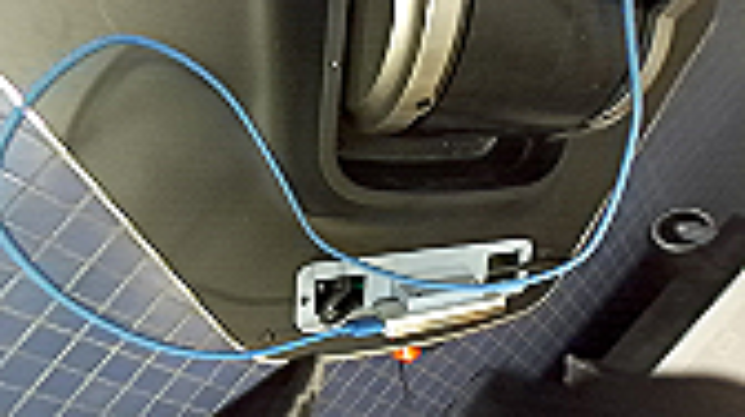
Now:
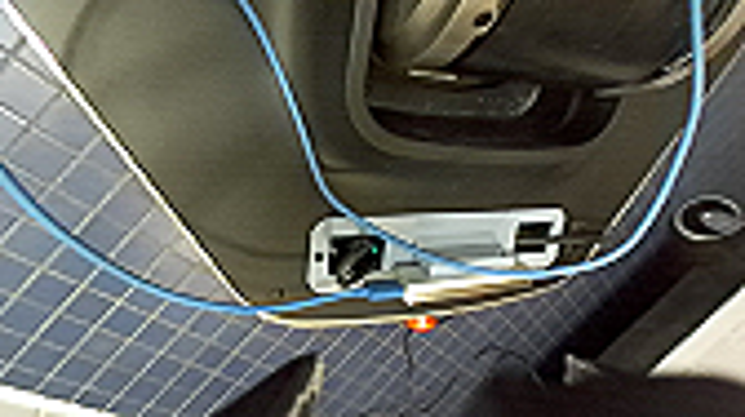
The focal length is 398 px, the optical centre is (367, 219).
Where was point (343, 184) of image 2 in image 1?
[323, 232]
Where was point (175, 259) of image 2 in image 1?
[169, 303]
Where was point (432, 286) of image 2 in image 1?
[410, 319]
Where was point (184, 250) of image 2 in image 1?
[176, 296]
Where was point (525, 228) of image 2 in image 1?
[495, 258]
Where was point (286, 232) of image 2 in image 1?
[273, 279]
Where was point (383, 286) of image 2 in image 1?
[365, 321]
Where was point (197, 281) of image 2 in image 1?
[189, 327]
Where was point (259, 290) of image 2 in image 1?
[250, 334]
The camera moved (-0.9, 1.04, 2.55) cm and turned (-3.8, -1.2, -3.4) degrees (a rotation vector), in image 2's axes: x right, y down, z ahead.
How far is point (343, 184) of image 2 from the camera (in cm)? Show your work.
Match in image 1: (323, 232)
Lens distortion: small
With the camera's turn undone = (323, 232) rotated by (3.8, 1.2, 3.4) degrees = (331, 203)
Disparity in y = 203 − 184 = 19 px
Pixels from centre = 203 − 219 = -16 px
Depth = (focal length × move down − pixels from centre × move ahead) / disparity = (398 × 1.04 − (-16) × 2.55) / 19 = (413.92 − (-40.8)) / 19 = 454.72 / 19 = 23.9 cm
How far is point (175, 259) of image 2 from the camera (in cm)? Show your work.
Match in image 1: (169, 303)
Lens distortion: small
With the camera's turn undone = (169, 303) rotated by (3.8, 1.2, 3.4) degrees = (178, 264)
Disparity in y = 264 − 259 = 5 px, too small to triangulate
Depth by eye ≈ 55.1 cm
